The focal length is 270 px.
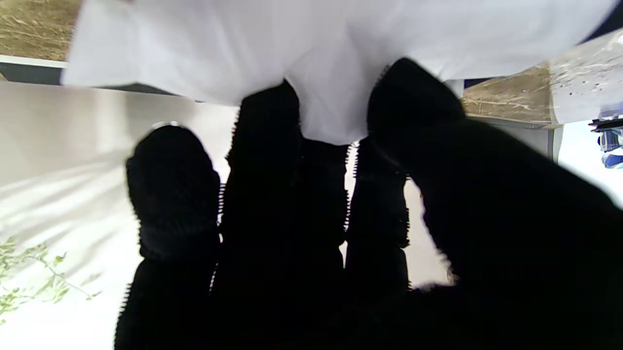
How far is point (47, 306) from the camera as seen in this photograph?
29.8 cm

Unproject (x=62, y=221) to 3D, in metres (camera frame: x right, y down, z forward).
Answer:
(-0.278, 0.055, 0.303)

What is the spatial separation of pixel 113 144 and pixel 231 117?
15.4cm

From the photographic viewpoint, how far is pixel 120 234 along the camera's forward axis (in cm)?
33.1

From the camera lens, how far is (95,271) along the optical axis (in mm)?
319

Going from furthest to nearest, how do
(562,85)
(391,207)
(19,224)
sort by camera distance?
(562,85), (19,224), (391,207)

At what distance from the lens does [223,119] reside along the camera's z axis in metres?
0.392

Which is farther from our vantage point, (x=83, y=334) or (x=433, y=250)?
(x=433, y=250)

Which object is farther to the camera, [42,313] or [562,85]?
[562,85]

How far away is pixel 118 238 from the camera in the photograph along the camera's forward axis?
0.330m

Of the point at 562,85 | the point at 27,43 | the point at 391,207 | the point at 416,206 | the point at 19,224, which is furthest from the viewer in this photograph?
the point at 416,206

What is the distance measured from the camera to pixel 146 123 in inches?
13.50

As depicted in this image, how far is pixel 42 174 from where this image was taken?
29.5cm

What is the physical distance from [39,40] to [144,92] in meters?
0.127

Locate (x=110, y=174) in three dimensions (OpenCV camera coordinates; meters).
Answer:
(-0.236, 0.001, 0.326)

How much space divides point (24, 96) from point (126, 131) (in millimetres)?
101

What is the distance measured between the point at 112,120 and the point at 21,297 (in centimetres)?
22.0

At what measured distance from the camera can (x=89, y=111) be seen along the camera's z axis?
1.028 ft

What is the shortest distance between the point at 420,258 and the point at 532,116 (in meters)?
0.382

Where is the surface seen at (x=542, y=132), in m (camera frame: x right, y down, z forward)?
(0.714, -0.122, 0.780)

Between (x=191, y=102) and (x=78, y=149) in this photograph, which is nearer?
(x=78, y=149)

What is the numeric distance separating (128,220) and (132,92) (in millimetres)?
161

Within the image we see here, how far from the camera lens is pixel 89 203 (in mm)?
316
